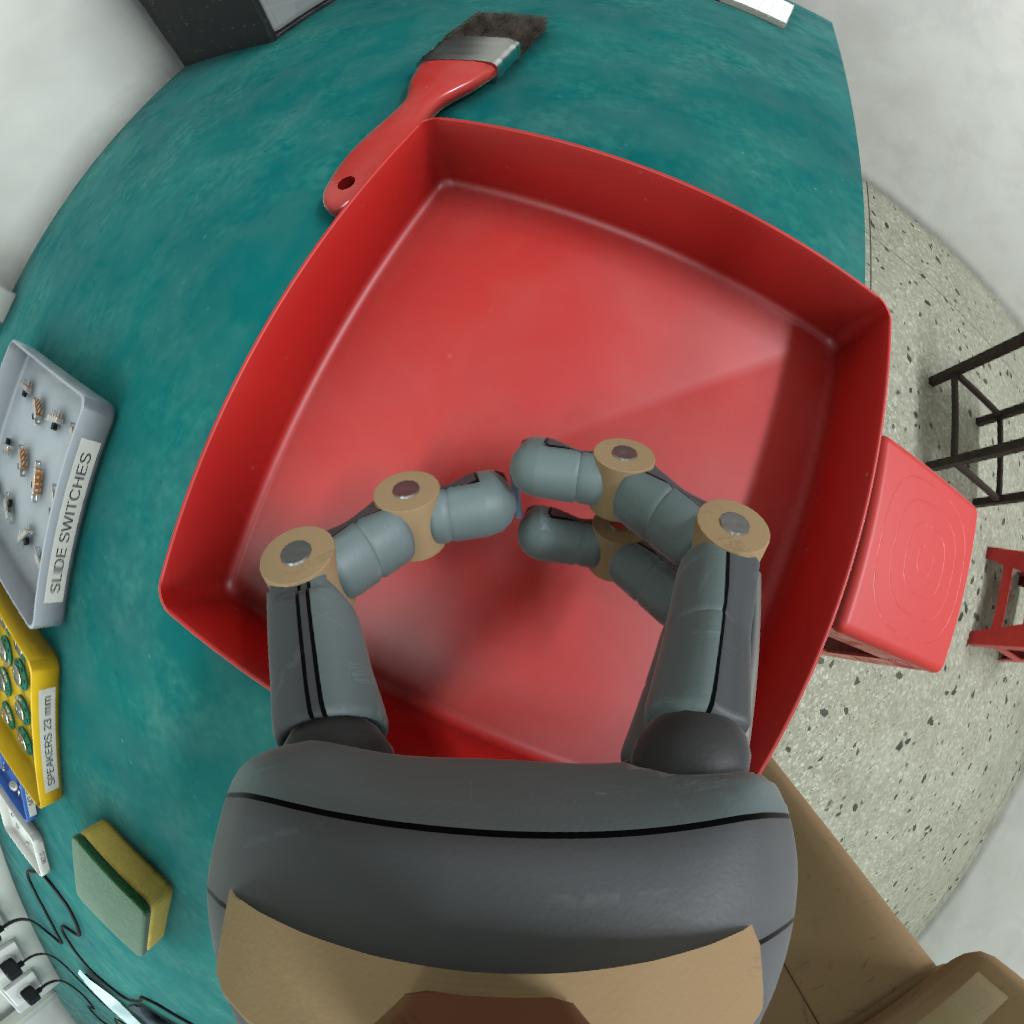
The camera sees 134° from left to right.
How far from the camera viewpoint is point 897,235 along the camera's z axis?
0.925 metres

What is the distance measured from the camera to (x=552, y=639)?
0.138m

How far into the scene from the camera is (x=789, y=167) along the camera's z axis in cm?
15.4

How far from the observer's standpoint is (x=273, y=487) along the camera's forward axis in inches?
5.73

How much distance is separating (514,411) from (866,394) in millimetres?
126

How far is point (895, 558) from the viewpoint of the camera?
0.421m

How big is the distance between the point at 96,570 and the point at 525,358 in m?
0.230

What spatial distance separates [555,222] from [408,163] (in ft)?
0.209

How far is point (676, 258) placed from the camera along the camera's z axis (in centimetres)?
14.7

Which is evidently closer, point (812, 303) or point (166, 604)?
point (166, 604)

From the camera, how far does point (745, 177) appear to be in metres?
0.153

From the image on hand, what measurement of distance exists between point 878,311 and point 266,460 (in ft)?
0.765

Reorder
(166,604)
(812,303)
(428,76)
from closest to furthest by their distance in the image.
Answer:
(166,604) → (812,303) → (428,76)

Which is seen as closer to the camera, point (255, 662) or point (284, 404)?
point (255, 662)

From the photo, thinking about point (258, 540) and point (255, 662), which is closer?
point (255, 662)

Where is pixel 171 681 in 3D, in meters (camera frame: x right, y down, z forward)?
(-0.152, 0.076, 0.144)

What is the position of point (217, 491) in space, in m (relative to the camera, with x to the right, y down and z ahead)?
(-0.096, -0.007, 0.121)

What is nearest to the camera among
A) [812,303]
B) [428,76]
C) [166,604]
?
[166,604]

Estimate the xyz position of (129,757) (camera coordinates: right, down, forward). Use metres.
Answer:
(-0.201, 0.129, 0.141)

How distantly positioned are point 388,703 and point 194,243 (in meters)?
0.249

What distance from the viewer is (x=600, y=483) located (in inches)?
3.55

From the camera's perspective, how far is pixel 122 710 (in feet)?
0.471

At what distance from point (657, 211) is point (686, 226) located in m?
0.012
